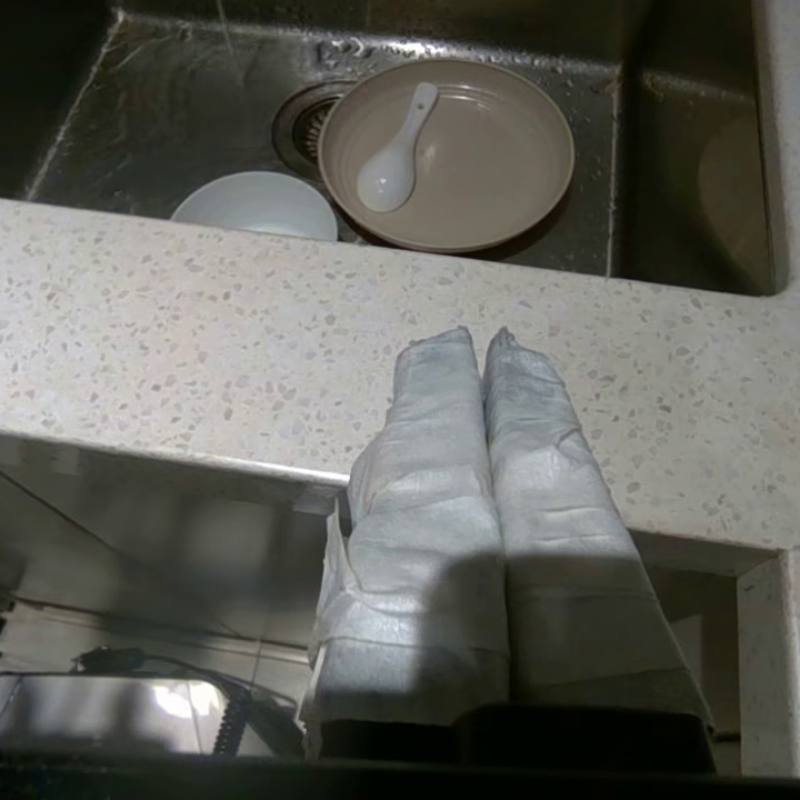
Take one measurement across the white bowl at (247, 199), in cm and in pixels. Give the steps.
True span ≈ 10.7 cm
Edges: (192, 193), (331, 210)
Span in pixels = √((331 − 192)² + (210 − 193)²) = 140 px
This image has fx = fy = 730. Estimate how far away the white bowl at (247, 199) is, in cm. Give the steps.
Depth = focal length × true span ÷ span in pixels = 730 × 10.7 ÷ 140 = 55.8 cm
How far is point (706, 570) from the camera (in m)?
0.263
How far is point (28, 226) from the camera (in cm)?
30.3
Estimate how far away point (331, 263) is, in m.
0.295
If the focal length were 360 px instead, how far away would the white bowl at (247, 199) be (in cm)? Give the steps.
Depth = focal length × true span ÷ span in pixels = 360 × 10.7 ÷ 140 = 27.5 cm
